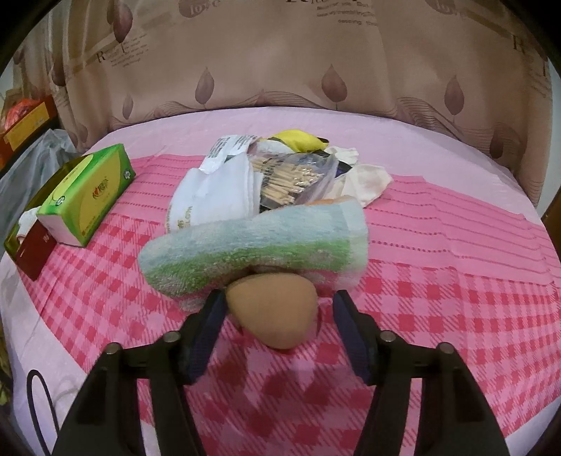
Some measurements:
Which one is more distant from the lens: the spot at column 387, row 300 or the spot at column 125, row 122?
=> The spot at column 125, row 122
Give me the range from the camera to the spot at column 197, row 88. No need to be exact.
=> ~15 inches
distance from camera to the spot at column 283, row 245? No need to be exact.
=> ~4 inches
